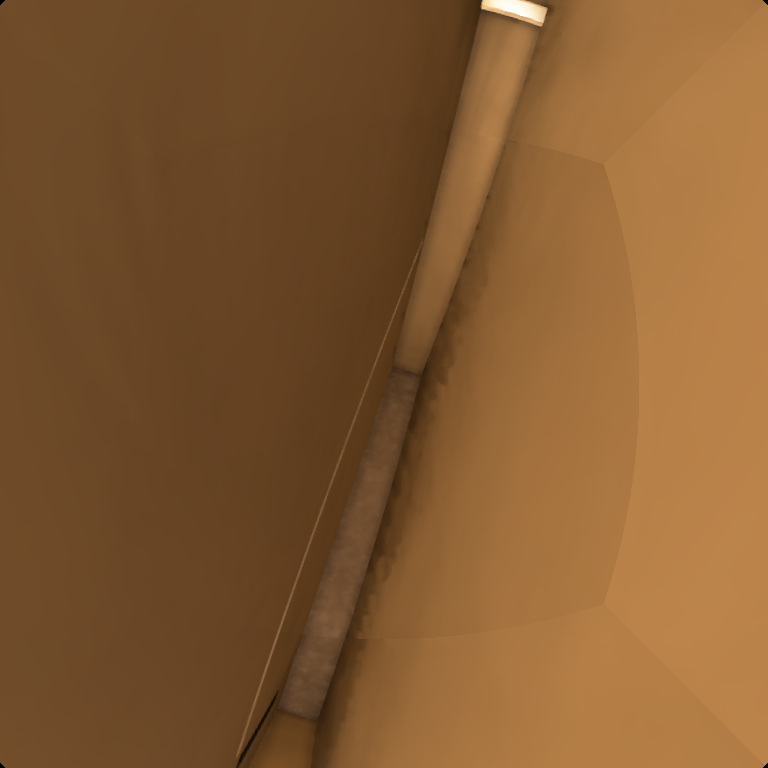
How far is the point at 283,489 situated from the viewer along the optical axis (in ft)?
0.759

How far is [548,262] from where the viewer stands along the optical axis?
0.258 metres

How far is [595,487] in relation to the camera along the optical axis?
12.1 cm

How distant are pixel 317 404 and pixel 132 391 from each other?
20.7 centimetres

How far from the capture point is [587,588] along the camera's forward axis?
3.80 inches

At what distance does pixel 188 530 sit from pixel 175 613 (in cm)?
4.3

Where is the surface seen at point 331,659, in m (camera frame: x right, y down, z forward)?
(-0.201, 1.055, 0.919)

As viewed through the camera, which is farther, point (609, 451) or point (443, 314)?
point (443, 314)

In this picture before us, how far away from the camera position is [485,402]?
35.5 cm

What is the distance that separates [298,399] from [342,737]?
2.092 feet

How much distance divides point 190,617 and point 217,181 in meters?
0.175

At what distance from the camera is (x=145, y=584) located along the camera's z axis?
7.3 cm

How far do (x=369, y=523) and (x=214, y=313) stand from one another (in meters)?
1.314

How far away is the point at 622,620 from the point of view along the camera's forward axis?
2.74 inches

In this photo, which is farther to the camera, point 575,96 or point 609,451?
point 575,96

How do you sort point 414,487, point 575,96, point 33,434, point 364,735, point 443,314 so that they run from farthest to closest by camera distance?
point 443,314 > point 414,487 > point 364,735 > point 575,96 > point 33,434

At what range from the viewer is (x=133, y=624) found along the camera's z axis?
6.4 cm

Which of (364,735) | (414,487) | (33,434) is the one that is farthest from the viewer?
(414,487)

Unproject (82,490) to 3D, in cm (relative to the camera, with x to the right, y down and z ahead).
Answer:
(-6.8, 2.4, 4.8)

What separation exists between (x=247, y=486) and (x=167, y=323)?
0.113 meters

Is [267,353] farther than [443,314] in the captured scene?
No

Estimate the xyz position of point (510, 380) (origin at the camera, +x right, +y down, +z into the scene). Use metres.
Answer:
(0.119, -0.003, 0.291)

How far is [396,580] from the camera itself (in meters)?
0.500
